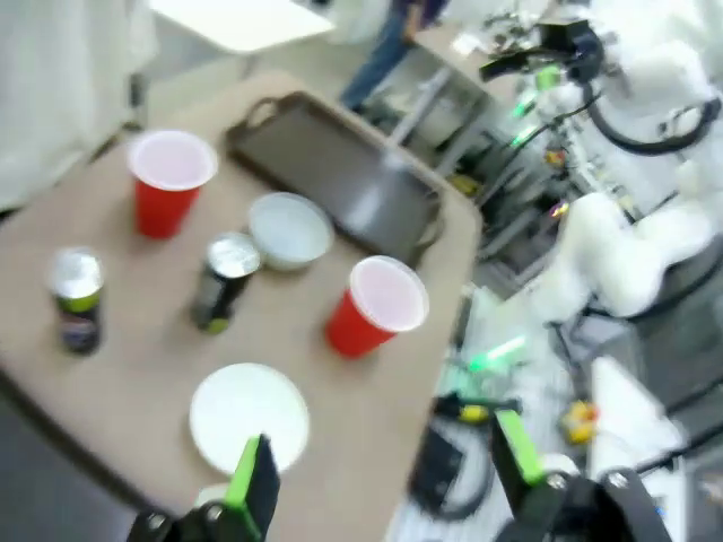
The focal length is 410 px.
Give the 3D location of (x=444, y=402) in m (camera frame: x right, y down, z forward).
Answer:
(0.150, 0.224, 0.701)

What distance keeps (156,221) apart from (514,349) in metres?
0.707

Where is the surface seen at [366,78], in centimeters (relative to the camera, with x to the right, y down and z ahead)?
(3.3, -114.7, 217.6)

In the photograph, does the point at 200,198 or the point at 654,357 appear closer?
the point at 200,198

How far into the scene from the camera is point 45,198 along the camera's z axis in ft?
1.339

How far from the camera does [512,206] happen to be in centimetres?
234.2

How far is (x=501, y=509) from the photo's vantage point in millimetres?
657

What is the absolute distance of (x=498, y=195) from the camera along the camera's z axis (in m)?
2.338

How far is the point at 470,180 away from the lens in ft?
8.017

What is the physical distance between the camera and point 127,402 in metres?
0.348

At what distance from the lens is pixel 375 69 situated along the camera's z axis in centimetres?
210.5

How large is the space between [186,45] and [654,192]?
275.9cm

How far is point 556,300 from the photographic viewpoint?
713 millimetres

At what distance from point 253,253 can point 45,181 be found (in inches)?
13.34

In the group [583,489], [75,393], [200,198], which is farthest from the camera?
[200,198]

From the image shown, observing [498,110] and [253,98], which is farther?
[498,110]

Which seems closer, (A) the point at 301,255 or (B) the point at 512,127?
(A) the point at 301,255

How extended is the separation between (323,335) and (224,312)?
0.150 metres

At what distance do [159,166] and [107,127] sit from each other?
0.206 m

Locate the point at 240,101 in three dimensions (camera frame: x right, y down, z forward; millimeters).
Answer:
(-229, -334, 706)

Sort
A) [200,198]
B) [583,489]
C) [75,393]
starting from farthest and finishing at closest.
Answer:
[200,198], [75,393], [583,489]

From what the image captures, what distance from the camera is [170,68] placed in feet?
6.463

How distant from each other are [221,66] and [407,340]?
236.0 cm
